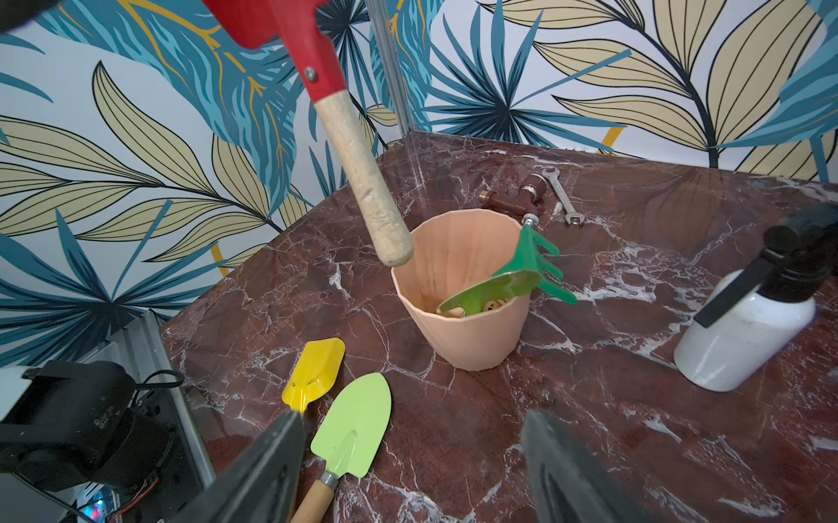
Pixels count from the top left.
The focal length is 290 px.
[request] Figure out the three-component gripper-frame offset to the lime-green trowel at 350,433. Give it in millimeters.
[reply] 67 mm left, 209 mm down, 140 mm forward
